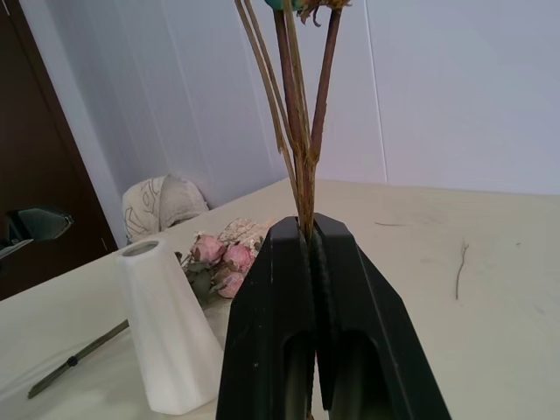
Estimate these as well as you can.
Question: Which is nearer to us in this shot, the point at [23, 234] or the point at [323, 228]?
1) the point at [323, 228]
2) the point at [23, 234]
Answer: 1

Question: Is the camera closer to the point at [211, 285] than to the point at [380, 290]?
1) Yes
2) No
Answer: 2

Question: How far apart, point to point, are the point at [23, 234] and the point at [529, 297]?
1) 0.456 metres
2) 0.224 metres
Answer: 1

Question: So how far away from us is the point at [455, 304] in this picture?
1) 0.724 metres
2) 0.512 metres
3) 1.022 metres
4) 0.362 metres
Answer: 4

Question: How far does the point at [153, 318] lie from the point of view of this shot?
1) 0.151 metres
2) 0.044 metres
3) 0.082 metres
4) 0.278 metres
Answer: 4

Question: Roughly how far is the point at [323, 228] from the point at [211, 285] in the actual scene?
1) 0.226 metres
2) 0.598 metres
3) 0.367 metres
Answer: 3

